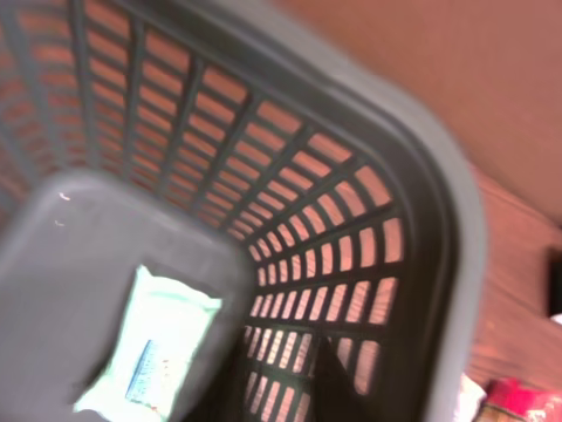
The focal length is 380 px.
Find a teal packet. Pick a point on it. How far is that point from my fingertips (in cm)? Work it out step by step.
Where the fingertips would meet: pixel (270, 347), depth ≈ 9.5 cm
Teal packet: pixel (170, 311), depth ≈ 36.4 cm
Ahead = object depth - fingertip depth = 36.4 - 9.5 = 26.9 cm
Right of the fingertips ≈ -9.9 cm
Down from the fingertips ≈ 6.1 cm
Straight-line distance = √(ahead² + right² + down²) = √(26.9² + (-9.9)² + 6.1²) = 29.3 cm
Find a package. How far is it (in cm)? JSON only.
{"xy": [515, 403], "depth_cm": 45.7}
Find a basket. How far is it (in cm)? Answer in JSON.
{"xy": [251, 145], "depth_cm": 25.3}
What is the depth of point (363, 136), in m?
0.202
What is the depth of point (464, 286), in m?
0.174
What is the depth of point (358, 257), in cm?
24.8
